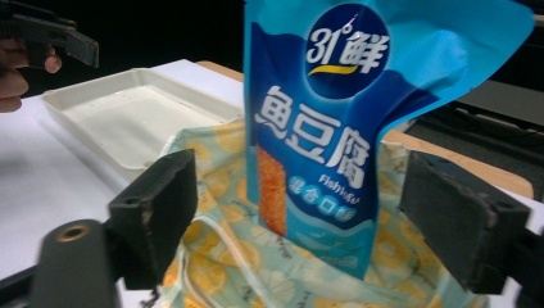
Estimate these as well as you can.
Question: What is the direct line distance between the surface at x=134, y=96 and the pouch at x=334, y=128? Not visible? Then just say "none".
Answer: Roughly 50.2 cm

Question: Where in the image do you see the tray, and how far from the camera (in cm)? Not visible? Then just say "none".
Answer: x=128, y=116, 51.0 cm

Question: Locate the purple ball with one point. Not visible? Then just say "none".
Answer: none

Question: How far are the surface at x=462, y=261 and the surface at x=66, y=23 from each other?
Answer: Roughly 38.0 cm

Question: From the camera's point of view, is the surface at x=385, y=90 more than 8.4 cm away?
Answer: Yes

